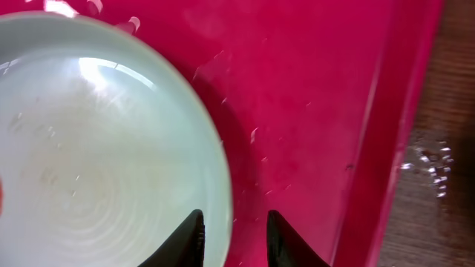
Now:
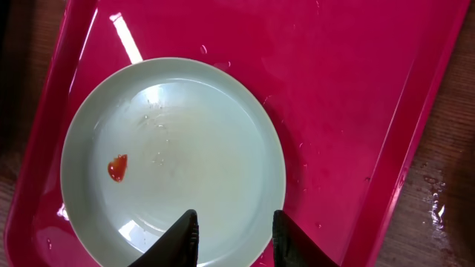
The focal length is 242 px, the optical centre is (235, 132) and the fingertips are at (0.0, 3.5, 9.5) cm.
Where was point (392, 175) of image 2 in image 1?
[383, 159]
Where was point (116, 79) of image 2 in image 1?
out of view
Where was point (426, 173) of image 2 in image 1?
[424, 148]
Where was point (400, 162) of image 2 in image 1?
[392, 140]
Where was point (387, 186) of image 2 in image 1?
[379, 174]
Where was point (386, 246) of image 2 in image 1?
[382, 251]
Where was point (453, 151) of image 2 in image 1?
[455, 115]
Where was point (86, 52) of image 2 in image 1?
out of view
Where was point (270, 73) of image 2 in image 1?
[198, 31]
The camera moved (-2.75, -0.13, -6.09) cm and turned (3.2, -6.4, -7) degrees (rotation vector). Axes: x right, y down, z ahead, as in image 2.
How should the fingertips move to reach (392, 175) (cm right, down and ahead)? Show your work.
Same point in image 1: (383, 159)
Lens distortion: small
With the camera's turn undone = (383, 159) rotated by (-3.2, 6.4, 7) degrees = (419, 197)
Disparity in x = 419 - 392 = 27 px
Pixels from centre = 419 - 235 = 184 px
Depth = (focal length * move right - pixels from centre * move ahead) / disparity = (242 * (-2.75) - 184 * (-6.09)) / 27 = (-665.5 - (-1120.56)) / 27 = 455.06 / 27 = 16.9 cm
Right of the camera = (x - centre x) * depth / focal length = (392 - 235) * 16.9 / 242 = 11.0 cm
Down from the camera = (y - centre y) * depth / focal length = (175 - 132) * 16.9 / 242 = 3.0 cm
From the fingertips = (right, down, depth) - fingertips = (11.0, 3.0, 16.9) - (0.0, 3.5, 9.5) = (11.0, -0.5, 7.4) cm
Is that point where the fingertips would close? no
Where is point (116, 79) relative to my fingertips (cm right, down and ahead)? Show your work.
Same point in image 1: out of view, so can't triangulate
Estimated depth ≈ 19.8 cm
Right of the camera = (x - centre x) * depth / focal length = (116 - 235) * 19.8 / 242 = -9.7 cm
Down from the camera = (y - centre y) * depth / focal length = (79 - 132) * 19.8 / 242 = -4.3 cm
From the fingertips = (right, down, depth) - fingertips = (-9.7, -4.3, 19.8) - (0.0, 3.5, 9.5) = (-9.7, -7.8, 10.3) cm
Is that point where the fingertips would close? no
